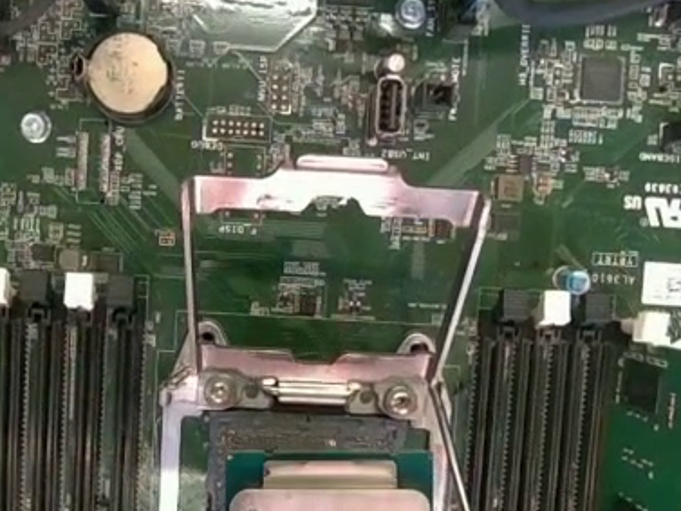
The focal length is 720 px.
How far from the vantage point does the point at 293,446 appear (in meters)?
0.18

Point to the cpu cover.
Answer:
(333,190)

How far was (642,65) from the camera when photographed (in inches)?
7.75

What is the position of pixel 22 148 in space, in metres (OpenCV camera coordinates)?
(-0.082, -0.028, 0.180)

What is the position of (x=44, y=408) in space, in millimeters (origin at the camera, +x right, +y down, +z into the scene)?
(-77, 40, 179)

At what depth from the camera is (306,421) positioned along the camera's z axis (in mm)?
184

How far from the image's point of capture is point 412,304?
7.54 inches

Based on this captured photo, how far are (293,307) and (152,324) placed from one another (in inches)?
1.46

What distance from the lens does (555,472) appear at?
19.4 cm

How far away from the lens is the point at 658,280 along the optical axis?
0.651 ft

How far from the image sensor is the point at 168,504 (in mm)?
184

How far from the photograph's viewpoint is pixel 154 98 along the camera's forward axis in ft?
0.58

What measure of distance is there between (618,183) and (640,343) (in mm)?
44

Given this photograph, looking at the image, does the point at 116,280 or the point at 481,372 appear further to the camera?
the point at 481,372

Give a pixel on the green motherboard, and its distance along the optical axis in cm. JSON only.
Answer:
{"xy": [582, 201], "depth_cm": 19.6}

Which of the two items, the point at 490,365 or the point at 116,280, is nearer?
the point at 116,280

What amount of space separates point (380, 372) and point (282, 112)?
0.237 ft

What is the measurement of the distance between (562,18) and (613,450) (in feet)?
0.36
